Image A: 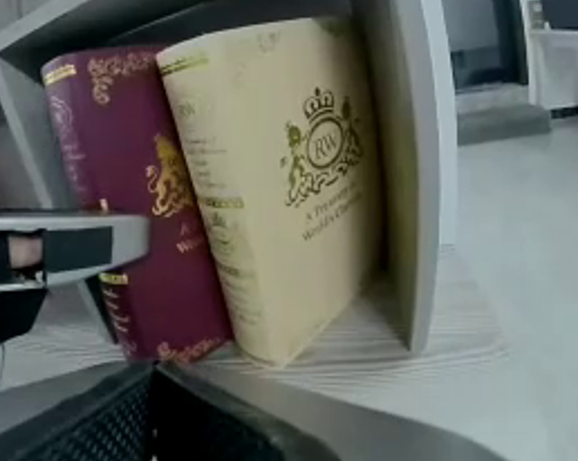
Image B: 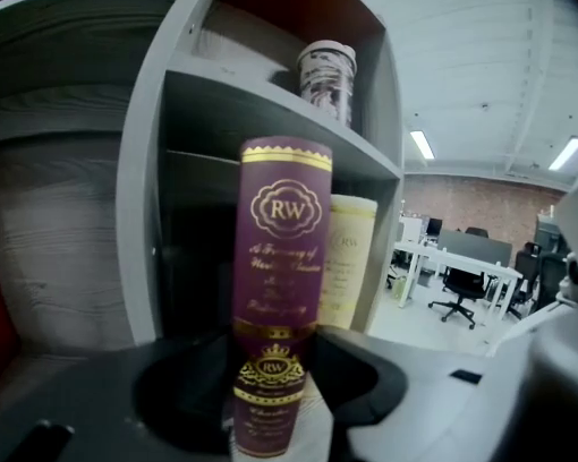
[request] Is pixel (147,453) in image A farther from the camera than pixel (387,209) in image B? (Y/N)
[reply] N
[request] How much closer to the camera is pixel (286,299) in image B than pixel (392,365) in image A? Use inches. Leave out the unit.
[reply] 6.4
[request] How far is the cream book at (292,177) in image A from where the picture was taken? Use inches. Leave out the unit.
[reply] 8.3
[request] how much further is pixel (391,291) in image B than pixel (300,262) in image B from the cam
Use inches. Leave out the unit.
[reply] 85.1
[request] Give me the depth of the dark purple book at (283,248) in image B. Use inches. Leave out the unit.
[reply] 2.9
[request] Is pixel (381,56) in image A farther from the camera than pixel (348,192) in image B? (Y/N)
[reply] N
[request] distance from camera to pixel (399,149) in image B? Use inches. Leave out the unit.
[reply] 7.6
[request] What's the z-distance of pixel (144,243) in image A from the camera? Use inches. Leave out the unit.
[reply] 7.2
